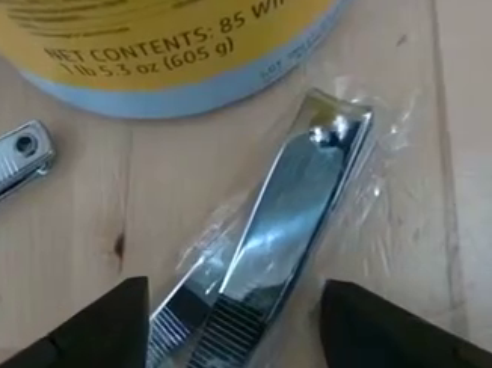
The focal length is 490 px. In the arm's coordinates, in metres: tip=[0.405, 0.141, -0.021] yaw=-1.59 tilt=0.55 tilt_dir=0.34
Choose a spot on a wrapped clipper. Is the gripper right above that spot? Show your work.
Wrapped clipper: pixel (257, 278)
Spot straight below the gripper: (236, 295)
Offset right in the image ≈ 0.005 m
Offset up in the image ≈ 0.003 m
Image right, in the arm's axes = (cos(yaw), sin(yaw)) = (cos(-1.59), sin(-1.59)) = (-0.019, -1.000)
Image up, in the arm's axes = (-sin(yaw), cos(yaw)) = (1.000, -0.019)
Move = offset right × image right + offset up × image up = 0.005 × (-0.019, -1.000) + 0.003 × (1.000, -0.019) = (0.003, -0.005) m
Goal = tip + move = (0.405, 0.141) + (0.003, -0.005) = (0.408, 0.136) m
Distance to move = √(0.003² + (-0.005)²) = 0.006 m
Lined up (within 0.02 m)? 0.006 < 0.02, so yes
